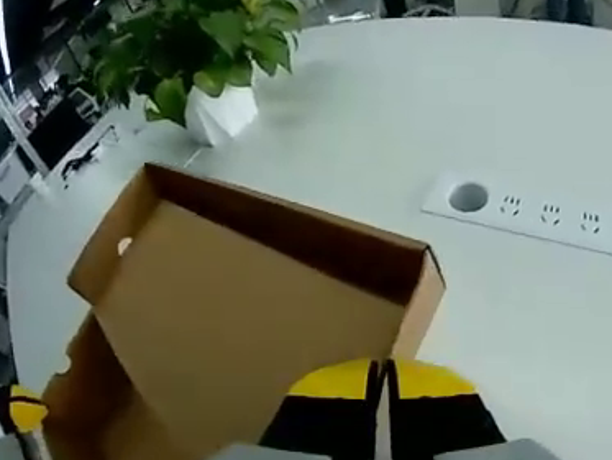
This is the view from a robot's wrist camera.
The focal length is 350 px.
Query: How much is the distance from the spot at (586,326) to the spot at (128,239), in cm? Return JSON.
Result: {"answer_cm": 40.8}
Query: How much is the distance from the spot at (537,386) to the spot at (460,22), in cm? Return JSON.
Result: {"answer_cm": 77.0}
Query: How much is the distance from the spot at (146,220) to the spot at (529,312), in cm? Return JSON.
Result: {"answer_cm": 34.7}
Query: distance from camera to the spot at (330,165), in cm? Return JSON.
Result: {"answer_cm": 44.2}
Query: Please tell me the depth of the spot at (460,22) as seen from the camera. Use cm. Return JSON.
Result: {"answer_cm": 63.5}
Query: Less than 9.5 cm between the lens and the spot at (529,312)? Return JSON.
Result: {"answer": false}
Query: Is the gap between the camera and the spot at (146,220) smaller than 20 cm? Return JSON.
Result: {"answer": false}
Query: So how far away from us is the spot at (586,326) in this picture, in cm? Return JSON.
Result: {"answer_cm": 19.4}
